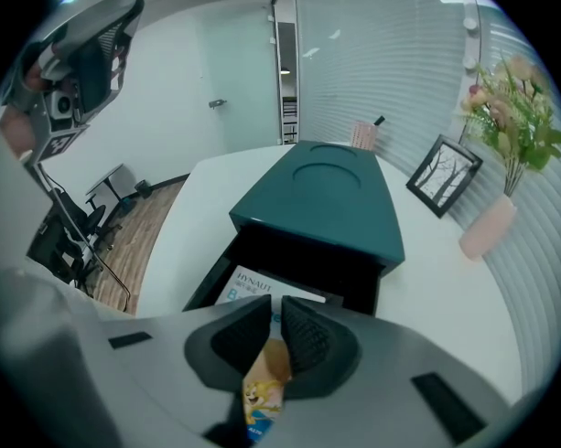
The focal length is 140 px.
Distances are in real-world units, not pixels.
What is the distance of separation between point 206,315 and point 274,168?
0.17 meters

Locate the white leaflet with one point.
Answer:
(248, 287)

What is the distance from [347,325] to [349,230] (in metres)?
0.07

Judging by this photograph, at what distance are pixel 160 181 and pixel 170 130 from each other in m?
0.93

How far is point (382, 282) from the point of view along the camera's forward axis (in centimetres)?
14.1

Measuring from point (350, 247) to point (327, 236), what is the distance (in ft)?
0.06

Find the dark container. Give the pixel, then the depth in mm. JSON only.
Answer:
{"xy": [325, 198], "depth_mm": 132}

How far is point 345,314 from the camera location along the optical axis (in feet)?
0.23

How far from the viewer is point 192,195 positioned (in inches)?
11.12

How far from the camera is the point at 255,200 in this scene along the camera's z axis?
5.29 inches

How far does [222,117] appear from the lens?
1.54m

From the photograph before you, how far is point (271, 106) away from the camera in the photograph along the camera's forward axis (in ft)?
5.13

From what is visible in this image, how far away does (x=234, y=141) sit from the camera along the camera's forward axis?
182.5 centimetres

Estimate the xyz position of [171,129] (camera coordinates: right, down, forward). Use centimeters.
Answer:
(-155.6, -138.0, 144.2)

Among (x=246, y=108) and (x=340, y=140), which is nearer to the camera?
(x=340, y=140)

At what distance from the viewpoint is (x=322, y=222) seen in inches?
4.39

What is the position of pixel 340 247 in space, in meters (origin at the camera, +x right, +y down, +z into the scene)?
(0.046, 0.017, 0.098)

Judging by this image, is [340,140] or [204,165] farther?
[340,140]

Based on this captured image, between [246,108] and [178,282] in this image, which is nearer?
[178,282]
